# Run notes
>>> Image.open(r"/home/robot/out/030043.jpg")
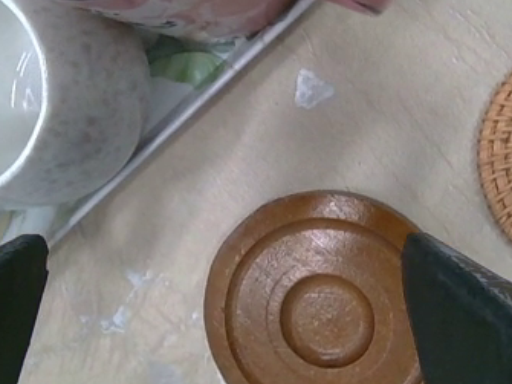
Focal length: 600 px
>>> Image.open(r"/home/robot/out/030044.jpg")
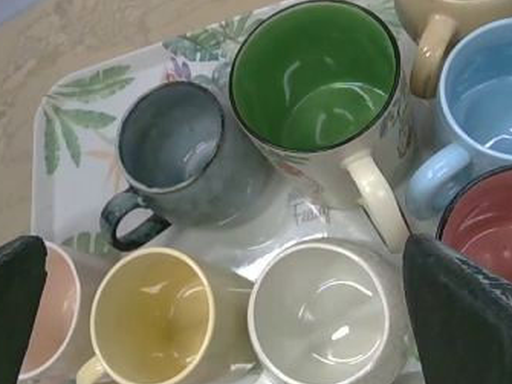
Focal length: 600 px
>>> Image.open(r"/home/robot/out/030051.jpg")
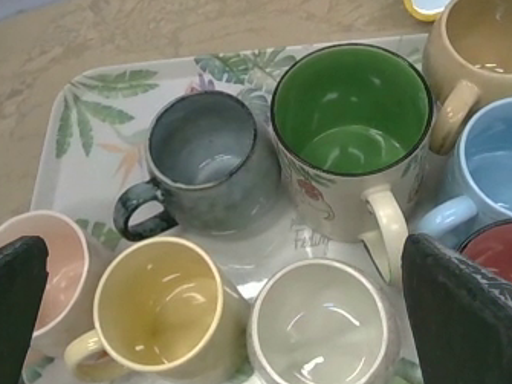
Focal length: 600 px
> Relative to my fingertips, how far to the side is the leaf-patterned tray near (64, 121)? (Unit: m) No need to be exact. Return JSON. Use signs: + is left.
{"left_m": 0.17}
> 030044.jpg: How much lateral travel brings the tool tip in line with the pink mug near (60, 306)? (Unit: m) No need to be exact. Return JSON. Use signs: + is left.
{"left_m": 0.13}
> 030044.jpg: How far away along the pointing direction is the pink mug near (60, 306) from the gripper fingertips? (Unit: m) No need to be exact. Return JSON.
{"result_m": 0.13}
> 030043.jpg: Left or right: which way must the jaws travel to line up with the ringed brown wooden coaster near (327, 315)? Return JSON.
{"result": "right"}
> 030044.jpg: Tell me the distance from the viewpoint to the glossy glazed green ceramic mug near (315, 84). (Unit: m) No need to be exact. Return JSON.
{"result_m": 0.42}
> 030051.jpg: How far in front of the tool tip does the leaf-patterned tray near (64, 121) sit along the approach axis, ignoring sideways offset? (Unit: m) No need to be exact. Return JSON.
{"result_m": 0.31}
